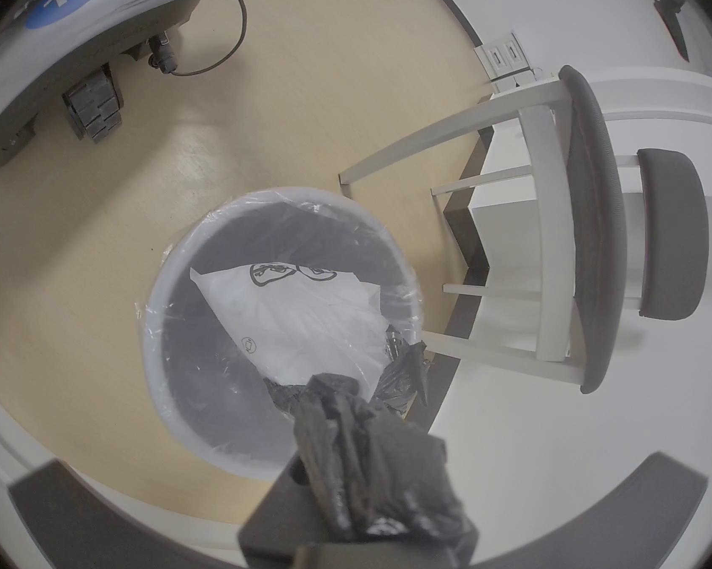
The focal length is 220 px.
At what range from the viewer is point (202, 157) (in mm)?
274

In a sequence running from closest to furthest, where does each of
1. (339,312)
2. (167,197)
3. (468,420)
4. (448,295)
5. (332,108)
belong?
1. (339,312)
2. (167,197)
3. (332,108)
4. (468,420)
5. (448,295)

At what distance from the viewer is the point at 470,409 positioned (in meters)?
0.528

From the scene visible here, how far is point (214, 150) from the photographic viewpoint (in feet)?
0.933

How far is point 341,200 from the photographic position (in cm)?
16.2

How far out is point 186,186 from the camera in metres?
0.264

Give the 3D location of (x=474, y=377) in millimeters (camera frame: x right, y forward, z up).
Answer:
(360, 581, -280)

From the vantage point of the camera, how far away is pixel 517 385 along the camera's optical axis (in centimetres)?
48.6

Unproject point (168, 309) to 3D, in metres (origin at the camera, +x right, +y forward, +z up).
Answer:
(-0.100, 0.093, -0.013)

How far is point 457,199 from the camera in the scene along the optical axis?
28.02 inches

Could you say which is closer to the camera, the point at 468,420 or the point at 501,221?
the point at 468,420

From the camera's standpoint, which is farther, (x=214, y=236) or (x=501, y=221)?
(x=501, y=221)

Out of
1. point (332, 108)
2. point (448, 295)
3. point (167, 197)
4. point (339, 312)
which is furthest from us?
point (448, 295)

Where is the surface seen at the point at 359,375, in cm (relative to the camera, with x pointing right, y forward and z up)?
(0.2, 8.7, -3.8)

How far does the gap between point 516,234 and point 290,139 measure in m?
0.711

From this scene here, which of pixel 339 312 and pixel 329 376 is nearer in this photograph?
pixel 329 376

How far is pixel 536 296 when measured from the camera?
19.18 inches

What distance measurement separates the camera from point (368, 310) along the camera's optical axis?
0.113 m

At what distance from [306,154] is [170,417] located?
454 millimetres

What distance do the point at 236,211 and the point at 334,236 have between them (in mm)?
95

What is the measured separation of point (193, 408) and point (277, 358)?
0.276 ft

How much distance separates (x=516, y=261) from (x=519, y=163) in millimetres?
374

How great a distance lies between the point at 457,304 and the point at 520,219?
37.4 centimetres
